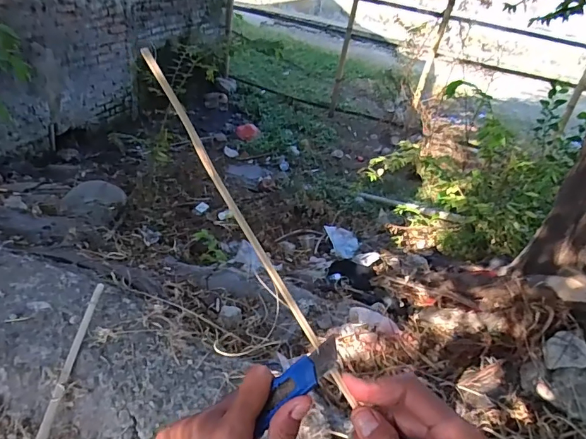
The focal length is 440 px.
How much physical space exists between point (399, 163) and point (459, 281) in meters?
0.983

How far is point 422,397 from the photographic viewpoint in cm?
28.5

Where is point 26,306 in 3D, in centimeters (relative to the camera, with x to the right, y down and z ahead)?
(-70.0, 23.0, 115.4)

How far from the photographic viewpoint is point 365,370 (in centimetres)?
134.9

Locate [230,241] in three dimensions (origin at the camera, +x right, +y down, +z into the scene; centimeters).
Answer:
(-31.7, 11.1, 223.7)

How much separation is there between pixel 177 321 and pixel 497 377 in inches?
36.44

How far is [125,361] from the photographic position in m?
1.066

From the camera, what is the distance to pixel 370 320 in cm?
148.3

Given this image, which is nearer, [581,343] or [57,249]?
[581,343]

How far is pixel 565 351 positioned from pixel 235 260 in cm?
133.1

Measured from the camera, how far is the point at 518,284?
1.221m

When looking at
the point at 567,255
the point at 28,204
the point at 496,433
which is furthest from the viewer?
the point at 28,204

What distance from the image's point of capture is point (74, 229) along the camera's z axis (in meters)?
1.747

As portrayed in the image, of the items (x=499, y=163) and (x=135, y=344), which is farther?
(x=499, y=163)

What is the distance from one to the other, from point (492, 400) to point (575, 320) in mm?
335

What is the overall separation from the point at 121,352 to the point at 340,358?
654mm

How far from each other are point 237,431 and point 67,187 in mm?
2554

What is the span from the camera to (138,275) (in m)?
1.625

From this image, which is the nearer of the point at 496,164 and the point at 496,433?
the point at 496,433

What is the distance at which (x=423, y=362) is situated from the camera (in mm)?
1411

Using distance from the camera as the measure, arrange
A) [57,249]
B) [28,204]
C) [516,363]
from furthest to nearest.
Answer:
1. [28,204]
2. [57,249]
3. [516,363]

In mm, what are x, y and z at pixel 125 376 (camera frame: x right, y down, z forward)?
(-396, 370, 1036)

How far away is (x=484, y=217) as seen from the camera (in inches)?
89.66
